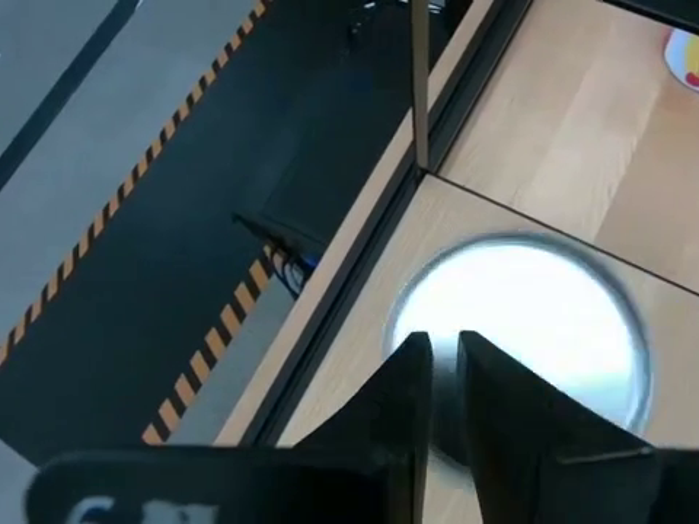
Query: How far is pixel (21, 152) from me, looking through this camera, in centimeters? Digits only.
Result: 136.7
Query: what depth is pixel (175, 323) at
(Unit: centimeters) Digits only.
Result: 114.0
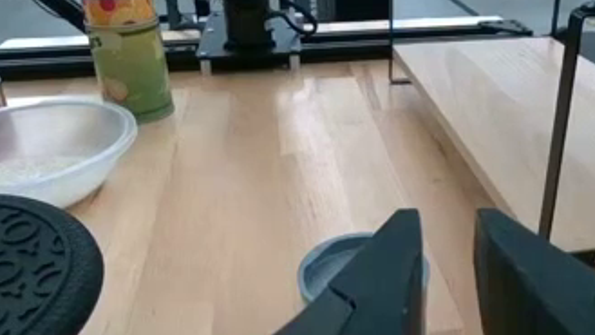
Query: How far is pixel (342, 6) from me, looking through this camera, in centimeters? Digits only.
Result: 215.6
Query: what depth is pixel (9, 127) at
(Unit: centimeters) Digits only.
Result: 53.8
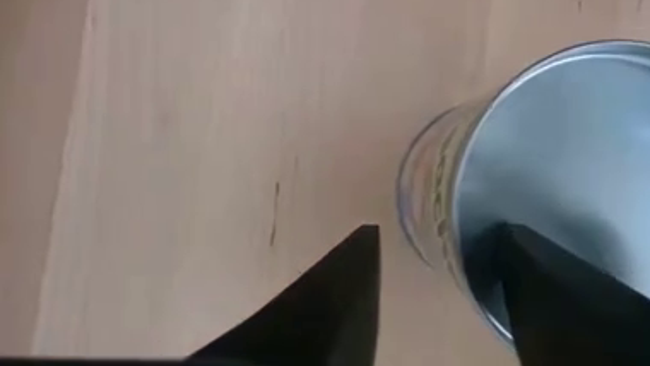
Query: How far is pixel (82, 108) from me, looking through this camera, in centimeters? Digits only.
Result: 18.9
Query: what depth is pixel (17, 218) at
(Unit: centimeters) Digits only.
Result: 19.2
